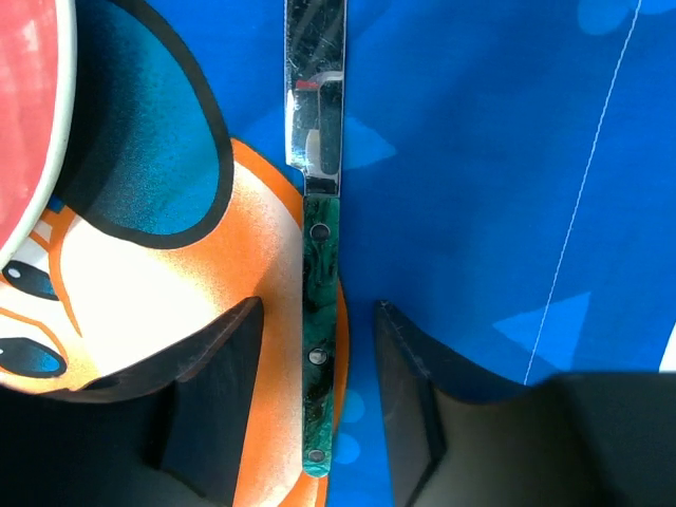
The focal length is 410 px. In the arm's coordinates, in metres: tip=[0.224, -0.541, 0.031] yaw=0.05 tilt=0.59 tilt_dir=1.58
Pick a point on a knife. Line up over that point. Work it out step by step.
Knife: pixel (315, 21)
Spot straight below the gripper: (318, 307)
Error right in the picture ~ 0.000 m
Error up in the picture ~ 0.091 m
Picture right, in the arm's axes = (cos(yaw), sin(yaw)) = (cos(0.05), sin(0.05)) = (0.999, 0.050)
Picture up, in the arm's axes = (-sin(yaw), cos(yaw)) = (-0.050, 0.999)
Move = error right * picture right + error up * picture up = 0.000 * (0.999, 0.050) + 0.091 * (-0.050, 0.999) = (-0.005, 0.091) m
New position = tip + move = (0.224, -0.541) + (-0.005, 0.091) = (0.219, -0.450) m
Length of the move = sqrt((-0.005)**2 + 0.091**2) = 0.091 m
Lined up already (within 0.02 m)? 0.091 >= 0.02, so no
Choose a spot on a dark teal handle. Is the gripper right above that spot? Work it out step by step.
Dark teal handle: pixel (320, 210)
Spot straight below the gripper: (318, 307)
Error right in the picture ~ 0.001 m
Error up in the picture ~ 0.037 m
Picture right, in the arm's axes = (cos(yaw), sin(yaw)) = (cos(0.05), sin(0.05)) = (0.999, 0.050)
Picture up, in the arm's axes = (-sin(yaw), cos(yaw)) = (-0.050, 0.999)
Move = error right * picture right + error up * picture up = 0.001 * (0.999, 0.050) + 0.037 * (-0.050, 0.999) = (-0.001, 0.037) m
New position = tip + move = (0.224, -0.541) + (-0.001, 0.037) = (0.223, -0.504) m
Length of the move = sqrt((-0.001)**2 + 0.037**2) = 0.037 m
Lined up (within 0.02 m)? 0.037 >= 0.02, so no
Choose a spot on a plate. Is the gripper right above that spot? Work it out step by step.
Plate: pixel (36, 26)
Spot straight below the gripper: (318, 307)
Error right in the picture ~ -0.070 m
Error up in the picture ~ 0.086 m
Picture right, in the arm's axes = (cos(yaw), sin(yaw)) = (cos(0.05), sin(0.05)) = (0.999, 0.050)
Picture up, in the arm's axes = (-sin(yaw), cos(yaw)) = (-0.050, 0.999)
Move = error right * picture right + error up * picture up = -0.070 * (0.999, 0.050) + 0.086 * (-0.050, 0.999) = (-0.074, 0.082) m
New position = tip + move = (0.224, -0.541) + (-0.074, 0.082) = (0.150, -0.459) m
Length of the move = sqrt((-0.074)**2 + 0.082**2) = 0.110 m
Lined up (within 0.02 m)? 0.110 >= 0.02, so no
